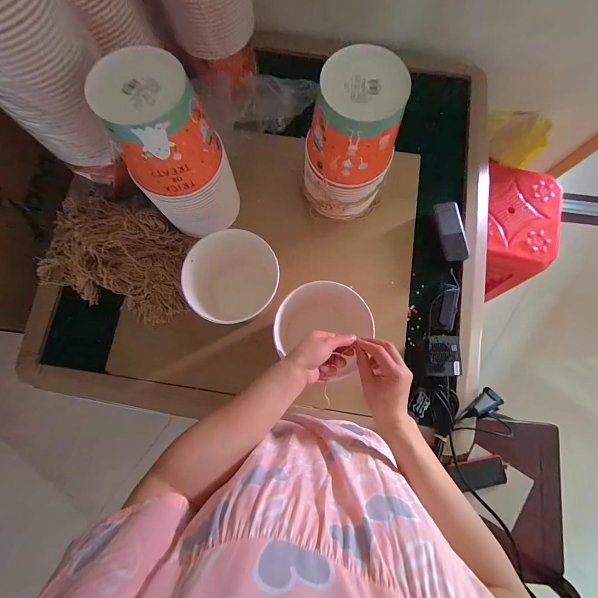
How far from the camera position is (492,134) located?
1018 mm

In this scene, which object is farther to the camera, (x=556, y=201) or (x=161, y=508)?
(x=556, y=201)

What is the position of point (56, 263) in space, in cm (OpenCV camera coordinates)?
(-50.4, -7.5, 61.5)

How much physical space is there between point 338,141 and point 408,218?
26.9 cm

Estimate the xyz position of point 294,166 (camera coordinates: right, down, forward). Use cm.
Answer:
(-1.1, -34.7, 77.5)

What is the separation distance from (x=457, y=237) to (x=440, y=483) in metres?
0.458

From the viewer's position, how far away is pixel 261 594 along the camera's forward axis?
204mm

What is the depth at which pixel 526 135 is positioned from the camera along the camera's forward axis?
3.133 ft

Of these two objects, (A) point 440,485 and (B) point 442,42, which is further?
(B) point 442,42

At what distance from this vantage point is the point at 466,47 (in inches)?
28.76

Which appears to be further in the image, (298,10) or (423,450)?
(298,10)

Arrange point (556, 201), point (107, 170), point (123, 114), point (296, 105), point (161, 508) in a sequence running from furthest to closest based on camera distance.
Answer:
point (556, 201), point (296, 105), point (107, 170), point (123, 114), point (161, 508)

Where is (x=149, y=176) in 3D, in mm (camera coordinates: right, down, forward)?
(-223, -184, 443)

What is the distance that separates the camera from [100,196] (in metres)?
0.614

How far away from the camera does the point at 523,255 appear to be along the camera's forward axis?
81.8cm

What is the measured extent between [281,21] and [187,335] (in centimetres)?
79.6

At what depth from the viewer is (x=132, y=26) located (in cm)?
48.9

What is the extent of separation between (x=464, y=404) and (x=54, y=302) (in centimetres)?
86.9

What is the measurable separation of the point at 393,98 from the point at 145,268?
52.5cm

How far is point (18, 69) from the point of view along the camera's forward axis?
1.173 feet

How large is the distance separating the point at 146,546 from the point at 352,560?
0.171m

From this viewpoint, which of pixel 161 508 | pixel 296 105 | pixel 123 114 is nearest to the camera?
pixel 161 508

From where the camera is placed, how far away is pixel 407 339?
0.620 meters
